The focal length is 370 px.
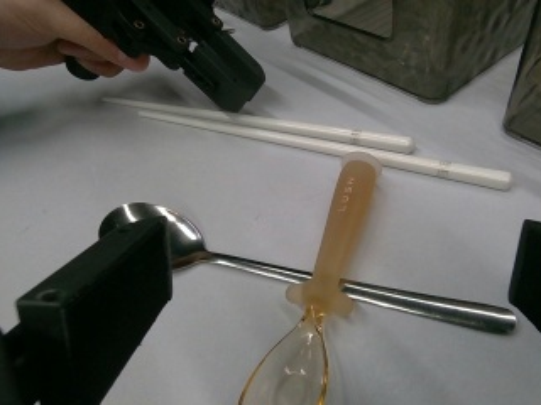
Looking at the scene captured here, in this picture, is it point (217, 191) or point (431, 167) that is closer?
point (431, 167)

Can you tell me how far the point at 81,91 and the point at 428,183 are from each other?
0.30 meters

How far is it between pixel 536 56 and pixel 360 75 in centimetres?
11.6

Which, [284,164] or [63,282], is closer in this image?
[63,282]

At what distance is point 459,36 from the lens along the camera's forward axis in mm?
190

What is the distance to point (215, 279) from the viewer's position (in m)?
0.17

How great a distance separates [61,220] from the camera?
0.22 m

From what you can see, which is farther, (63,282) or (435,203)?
(435,203)

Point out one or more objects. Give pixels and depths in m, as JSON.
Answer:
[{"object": "metal spoon", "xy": [298, 275], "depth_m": 0.160}, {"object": "amber plastic spoon", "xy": [333, 245], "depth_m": 0.159}]

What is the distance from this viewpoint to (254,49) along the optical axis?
0.32m

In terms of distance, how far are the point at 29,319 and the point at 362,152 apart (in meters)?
0.17

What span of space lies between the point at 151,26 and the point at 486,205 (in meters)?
0.20

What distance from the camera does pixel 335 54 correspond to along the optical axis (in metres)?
0.27

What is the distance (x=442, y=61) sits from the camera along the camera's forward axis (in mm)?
198

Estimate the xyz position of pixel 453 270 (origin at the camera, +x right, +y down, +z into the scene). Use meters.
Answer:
(0.076, 0.028, 0.145)

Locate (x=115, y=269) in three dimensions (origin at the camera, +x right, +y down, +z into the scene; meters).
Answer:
(-0.028, 0.012, 0.069)

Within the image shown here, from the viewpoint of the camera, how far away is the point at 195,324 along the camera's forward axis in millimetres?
157

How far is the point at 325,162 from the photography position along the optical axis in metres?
0.20
